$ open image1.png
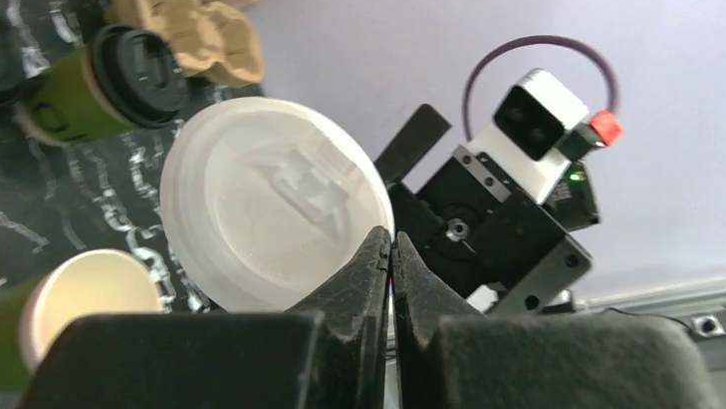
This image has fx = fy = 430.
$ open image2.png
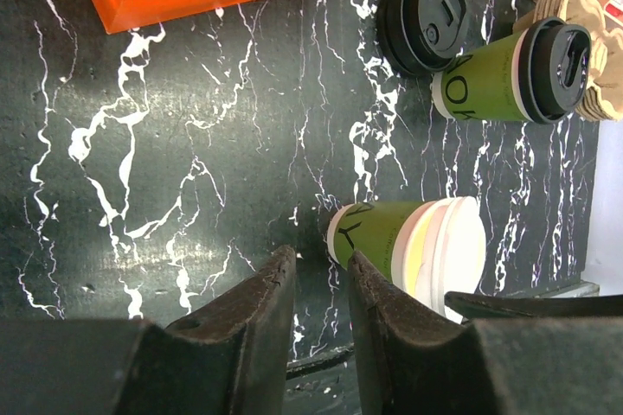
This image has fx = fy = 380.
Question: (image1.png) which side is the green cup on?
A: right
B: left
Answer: B: left

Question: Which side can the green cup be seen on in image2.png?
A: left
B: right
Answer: B: right

